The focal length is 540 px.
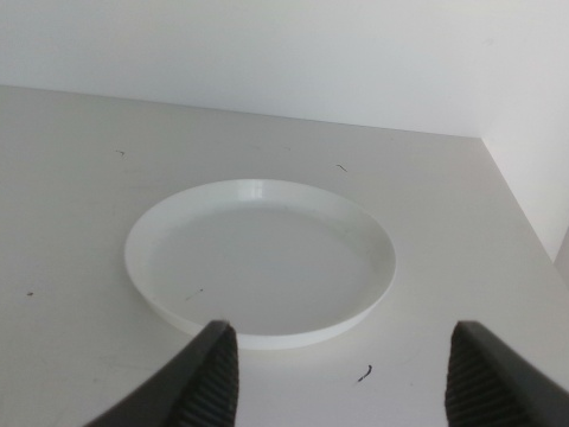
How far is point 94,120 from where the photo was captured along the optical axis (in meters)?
0.582

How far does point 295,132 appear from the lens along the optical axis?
0.604 metres

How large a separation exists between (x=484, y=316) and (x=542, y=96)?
34.9cm

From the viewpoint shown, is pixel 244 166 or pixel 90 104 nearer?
pixel 244 166

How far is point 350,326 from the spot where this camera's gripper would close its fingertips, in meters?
0.218

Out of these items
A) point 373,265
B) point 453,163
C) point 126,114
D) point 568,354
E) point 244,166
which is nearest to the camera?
point 568,354

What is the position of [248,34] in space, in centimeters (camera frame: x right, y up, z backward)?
(-3.9, 19.5, -59.1)

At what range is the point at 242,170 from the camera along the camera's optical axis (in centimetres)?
51.7

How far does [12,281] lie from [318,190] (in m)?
0.229

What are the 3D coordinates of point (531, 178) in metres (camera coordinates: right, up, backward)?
(0.307, 0.044, -0.652)

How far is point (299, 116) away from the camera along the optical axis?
63.7 centimetres

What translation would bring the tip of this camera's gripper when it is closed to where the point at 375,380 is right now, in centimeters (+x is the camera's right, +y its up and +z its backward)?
(3.8, -6.4, -18.7)

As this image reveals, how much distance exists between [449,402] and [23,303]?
29.9 cm

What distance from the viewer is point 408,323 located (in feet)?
1.137

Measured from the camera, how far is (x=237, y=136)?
0.579 m

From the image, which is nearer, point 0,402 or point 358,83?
point 0,402

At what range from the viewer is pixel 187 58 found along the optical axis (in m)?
0.613

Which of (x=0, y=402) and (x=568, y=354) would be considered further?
(x=568, y=354)

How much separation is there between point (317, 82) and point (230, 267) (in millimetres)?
306

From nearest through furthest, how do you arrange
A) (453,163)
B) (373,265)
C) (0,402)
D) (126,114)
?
(0,402) < (373,265) < (453,163) < (126,114)

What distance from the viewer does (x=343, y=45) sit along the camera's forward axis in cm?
58.5

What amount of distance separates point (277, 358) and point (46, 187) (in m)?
0.262

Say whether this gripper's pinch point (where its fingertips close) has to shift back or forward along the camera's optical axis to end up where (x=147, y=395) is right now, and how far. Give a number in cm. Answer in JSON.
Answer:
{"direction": "back", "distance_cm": 3.5}

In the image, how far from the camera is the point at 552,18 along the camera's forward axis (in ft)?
1.802

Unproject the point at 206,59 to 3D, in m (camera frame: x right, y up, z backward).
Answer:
(-0.087, 0.173, -0.611)

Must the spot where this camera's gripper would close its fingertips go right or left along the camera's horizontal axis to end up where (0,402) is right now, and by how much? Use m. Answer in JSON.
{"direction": "left", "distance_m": 0.155}

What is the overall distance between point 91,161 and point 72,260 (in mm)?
151
